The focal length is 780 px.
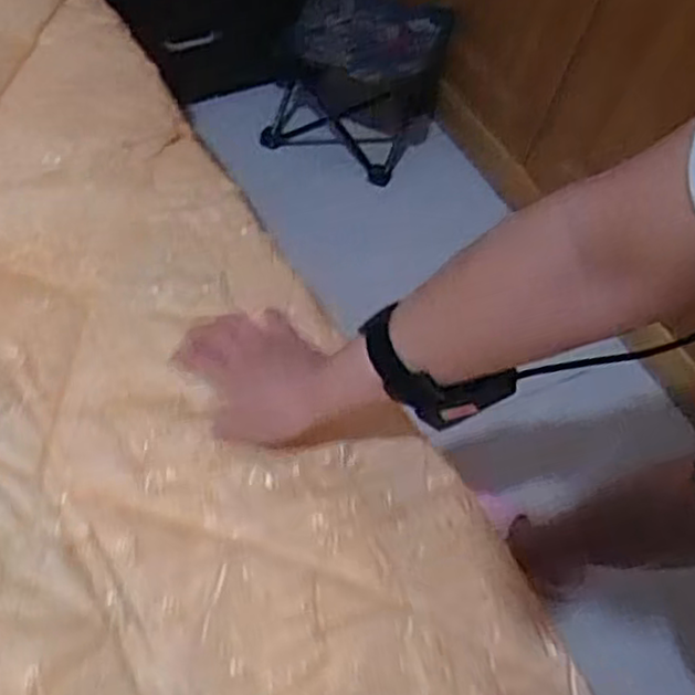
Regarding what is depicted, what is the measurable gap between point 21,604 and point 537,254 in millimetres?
432

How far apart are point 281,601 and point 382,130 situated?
1326 millimetres

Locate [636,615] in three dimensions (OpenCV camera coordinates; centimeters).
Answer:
(40.9, 38.7, 117.1)

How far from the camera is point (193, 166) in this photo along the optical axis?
85.3 cm

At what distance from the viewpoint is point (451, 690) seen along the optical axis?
560 mm

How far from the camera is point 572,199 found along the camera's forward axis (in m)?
0.425

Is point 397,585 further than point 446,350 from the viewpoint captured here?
Yes

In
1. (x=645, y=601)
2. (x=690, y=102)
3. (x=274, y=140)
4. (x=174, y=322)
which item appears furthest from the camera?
(x=274, y=140)

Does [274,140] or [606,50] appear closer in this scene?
[606,50]

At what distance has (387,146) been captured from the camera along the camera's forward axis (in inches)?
68.34

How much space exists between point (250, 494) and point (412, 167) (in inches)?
49.00

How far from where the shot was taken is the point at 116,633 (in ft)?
1.809

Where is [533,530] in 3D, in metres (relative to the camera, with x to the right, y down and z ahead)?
(0.260, 0.263, 1.150)

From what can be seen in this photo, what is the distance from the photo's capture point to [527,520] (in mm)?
1160

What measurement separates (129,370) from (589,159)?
48.05 inches

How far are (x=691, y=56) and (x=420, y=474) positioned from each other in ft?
3.108

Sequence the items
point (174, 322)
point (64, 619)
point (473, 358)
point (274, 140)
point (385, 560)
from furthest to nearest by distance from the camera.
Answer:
point (274, 140) > point (174, 322) > point (385, 560) > point (64, 619) > point (473, 358)

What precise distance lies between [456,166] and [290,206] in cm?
36.9

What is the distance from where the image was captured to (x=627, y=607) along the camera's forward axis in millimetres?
1176

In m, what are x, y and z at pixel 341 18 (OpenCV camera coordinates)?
(-0.019, -0.684, 1.682)

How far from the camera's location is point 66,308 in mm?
707

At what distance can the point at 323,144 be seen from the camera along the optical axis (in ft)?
5.536

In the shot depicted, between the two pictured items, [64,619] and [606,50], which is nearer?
[64,619]
